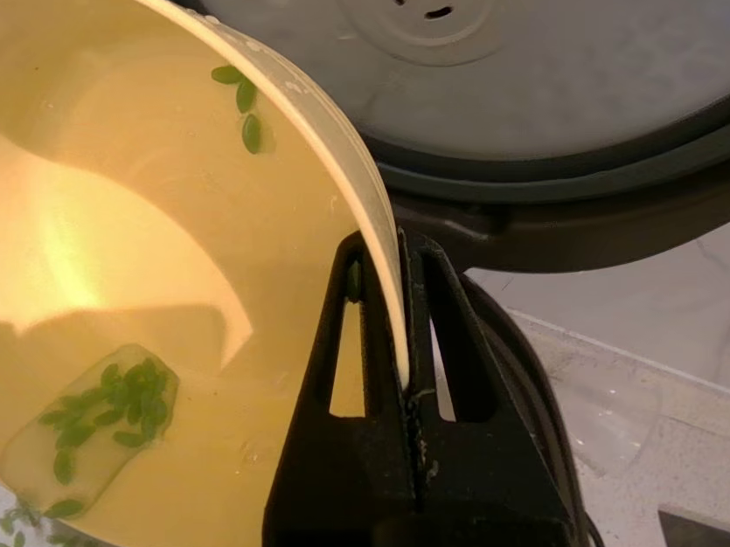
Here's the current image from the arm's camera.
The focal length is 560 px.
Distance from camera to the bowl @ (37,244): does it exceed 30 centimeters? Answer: No.
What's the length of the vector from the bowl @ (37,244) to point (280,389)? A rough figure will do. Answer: Straight line: 9 centimeters.
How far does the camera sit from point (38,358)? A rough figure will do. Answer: The depth is 18 centimeters.
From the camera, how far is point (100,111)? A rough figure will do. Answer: About 16 centimeters from the camera.
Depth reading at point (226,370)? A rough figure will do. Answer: Around 19 centimeters.
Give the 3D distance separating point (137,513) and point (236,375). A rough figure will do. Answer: I get 5 centimeters.
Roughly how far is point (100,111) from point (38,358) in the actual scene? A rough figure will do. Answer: I get 8 centimeters.
